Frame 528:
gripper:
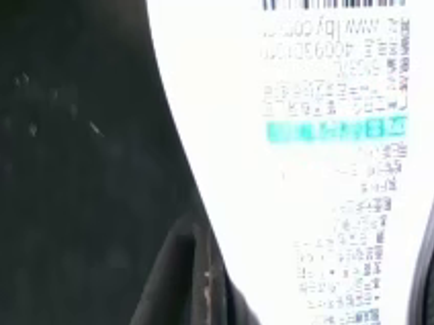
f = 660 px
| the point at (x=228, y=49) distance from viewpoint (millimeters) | 96 |
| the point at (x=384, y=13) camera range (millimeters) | 93 |
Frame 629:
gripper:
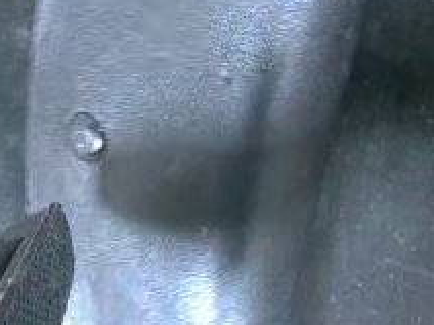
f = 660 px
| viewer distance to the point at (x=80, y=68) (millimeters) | 136 |
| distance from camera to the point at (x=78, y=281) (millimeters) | 149 |
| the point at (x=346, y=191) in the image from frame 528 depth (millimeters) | 98 |
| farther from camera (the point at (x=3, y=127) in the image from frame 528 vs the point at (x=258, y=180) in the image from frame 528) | point at (x=3, y=127) in the image from frame 528 |
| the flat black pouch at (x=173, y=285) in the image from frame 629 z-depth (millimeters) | 138 |
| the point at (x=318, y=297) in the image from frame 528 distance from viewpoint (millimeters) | 101 |
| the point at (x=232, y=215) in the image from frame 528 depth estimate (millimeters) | 101 |
